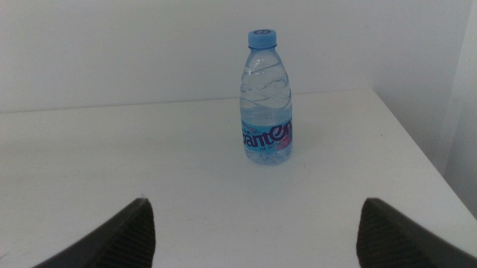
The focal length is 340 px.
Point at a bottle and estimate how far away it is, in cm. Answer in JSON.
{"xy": [265, 93], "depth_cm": 39.0}
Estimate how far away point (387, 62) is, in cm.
60.8
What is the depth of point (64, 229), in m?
0.37
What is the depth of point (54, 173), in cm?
46.5
